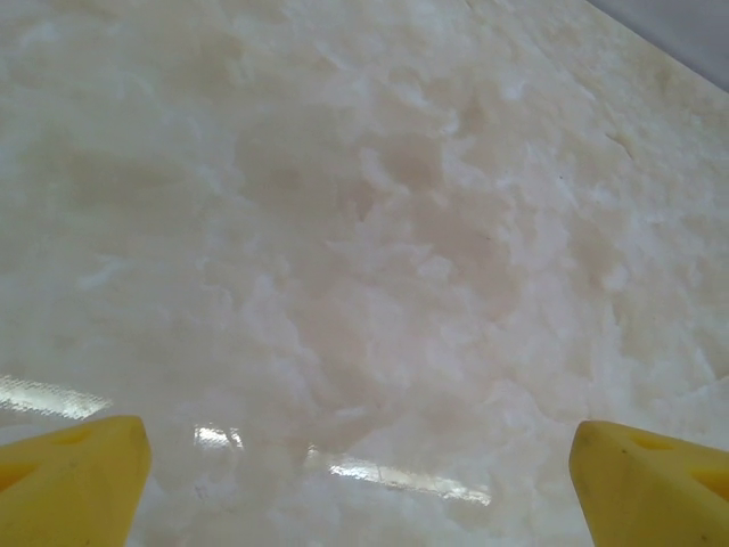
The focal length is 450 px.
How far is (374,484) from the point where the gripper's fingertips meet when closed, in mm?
116

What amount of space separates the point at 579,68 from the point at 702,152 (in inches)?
5.17

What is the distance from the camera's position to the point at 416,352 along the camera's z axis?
217 mm

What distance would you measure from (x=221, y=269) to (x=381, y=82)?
137 millimetres

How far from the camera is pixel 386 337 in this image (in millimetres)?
213

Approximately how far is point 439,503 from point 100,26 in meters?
0.262

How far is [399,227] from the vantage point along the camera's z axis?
0.754ft

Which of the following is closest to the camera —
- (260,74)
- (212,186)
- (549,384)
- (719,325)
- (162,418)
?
(162,418)

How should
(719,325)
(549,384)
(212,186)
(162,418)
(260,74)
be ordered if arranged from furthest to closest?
(719,325) → (549,384) → (260,74) → (212,186) → (162,418)

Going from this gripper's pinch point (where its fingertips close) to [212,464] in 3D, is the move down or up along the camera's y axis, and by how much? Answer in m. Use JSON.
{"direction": "down", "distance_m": 0.038}

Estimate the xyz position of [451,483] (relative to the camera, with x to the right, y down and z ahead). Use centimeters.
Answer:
(4.4, 9.7, 20.9)

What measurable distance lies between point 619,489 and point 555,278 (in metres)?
0.201

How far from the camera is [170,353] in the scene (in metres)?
0.177

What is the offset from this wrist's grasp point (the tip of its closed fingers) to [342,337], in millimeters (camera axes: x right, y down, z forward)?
(-8, -7, 111)

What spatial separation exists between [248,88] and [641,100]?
29.8 cm

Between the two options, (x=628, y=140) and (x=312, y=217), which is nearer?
(x=312, y=217)

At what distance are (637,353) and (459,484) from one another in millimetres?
149

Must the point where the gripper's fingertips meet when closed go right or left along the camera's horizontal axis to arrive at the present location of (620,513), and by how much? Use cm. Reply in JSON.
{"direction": "right", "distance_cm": 4.5}

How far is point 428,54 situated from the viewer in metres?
0.265

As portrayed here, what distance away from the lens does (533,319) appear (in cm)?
24.9

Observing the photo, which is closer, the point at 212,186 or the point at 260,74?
the point at 212,186

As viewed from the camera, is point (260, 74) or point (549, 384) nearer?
point (260, 74)

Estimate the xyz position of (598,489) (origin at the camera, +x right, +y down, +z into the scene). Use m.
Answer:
(0.046, 0.040, 0.084)

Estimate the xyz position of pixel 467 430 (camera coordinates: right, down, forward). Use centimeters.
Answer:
(5.4, 7.5, 21.8)

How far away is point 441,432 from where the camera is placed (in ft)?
0.698

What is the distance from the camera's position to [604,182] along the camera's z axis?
0.299 metres

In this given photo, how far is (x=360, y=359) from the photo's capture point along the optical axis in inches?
8.10
